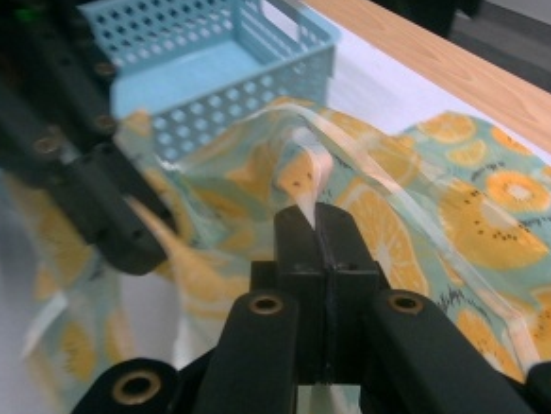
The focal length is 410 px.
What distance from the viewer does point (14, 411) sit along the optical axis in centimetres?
24.4

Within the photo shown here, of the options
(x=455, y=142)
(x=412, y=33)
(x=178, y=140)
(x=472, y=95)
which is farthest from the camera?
(x=412, y=33)

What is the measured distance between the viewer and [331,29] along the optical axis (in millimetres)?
335

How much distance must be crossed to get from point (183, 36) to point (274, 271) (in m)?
0.446

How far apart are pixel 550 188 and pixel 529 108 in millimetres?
131

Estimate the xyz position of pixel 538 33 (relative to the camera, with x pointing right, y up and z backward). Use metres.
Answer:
(1.005, 0.663, -1.574)

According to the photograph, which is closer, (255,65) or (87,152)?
(87,152)

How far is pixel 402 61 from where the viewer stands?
1.534ft

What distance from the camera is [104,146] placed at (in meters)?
0.142

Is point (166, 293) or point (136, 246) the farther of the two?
point (166, 293)

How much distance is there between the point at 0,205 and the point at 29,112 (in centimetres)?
28.7

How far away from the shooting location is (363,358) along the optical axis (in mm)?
80

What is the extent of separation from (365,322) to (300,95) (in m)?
0.292

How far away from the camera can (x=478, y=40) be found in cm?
167.1

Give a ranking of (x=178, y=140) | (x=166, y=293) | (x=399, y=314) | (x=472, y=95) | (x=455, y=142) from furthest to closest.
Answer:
(x=472, y=95) > (x=455, y=142) > (x=178, y=140) > (x=166, y=293) > (x=399, y=314)

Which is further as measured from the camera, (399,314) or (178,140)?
(178,140)

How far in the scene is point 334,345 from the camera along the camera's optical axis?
3.16 inches

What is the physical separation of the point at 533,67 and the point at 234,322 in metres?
1.837

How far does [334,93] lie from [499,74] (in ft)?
0.612

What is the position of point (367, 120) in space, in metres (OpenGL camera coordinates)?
(0.085, 0.081, -0.383)

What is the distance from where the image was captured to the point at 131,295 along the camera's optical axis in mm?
288

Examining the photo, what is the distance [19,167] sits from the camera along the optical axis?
4.93 inches

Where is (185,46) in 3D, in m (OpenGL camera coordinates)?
(-0.104, 0.186, -0.476)
